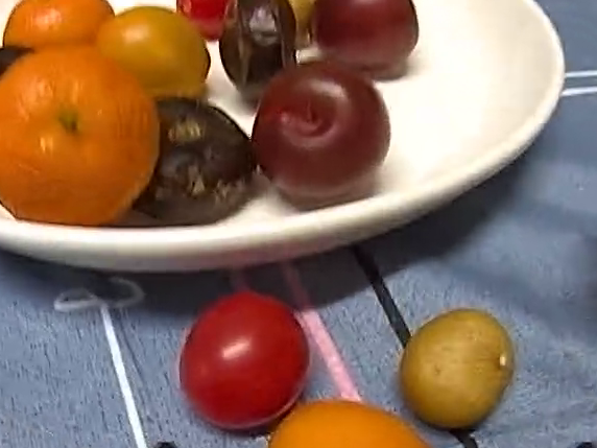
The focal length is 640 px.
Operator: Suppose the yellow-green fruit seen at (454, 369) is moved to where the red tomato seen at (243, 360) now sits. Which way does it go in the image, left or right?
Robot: Left.
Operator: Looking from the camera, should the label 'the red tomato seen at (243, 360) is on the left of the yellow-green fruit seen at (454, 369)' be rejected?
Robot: No.
